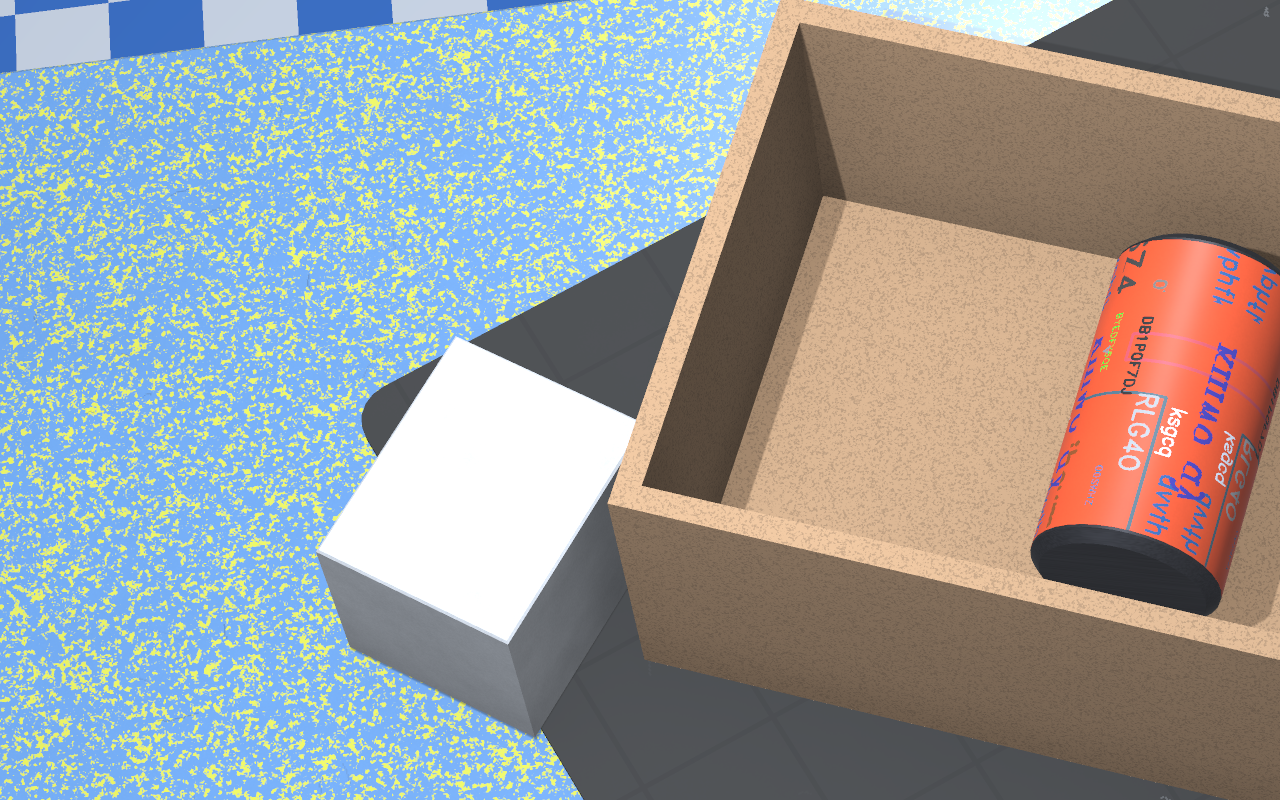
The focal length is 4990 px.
The camera sees the surface at <445, 600> at a depth of 166 cm.
The camera depth at the box at <484, 537> is 167 cm.
Going straight from the box at <484, 537> to the can at <1166, 426> covers 23 cm.
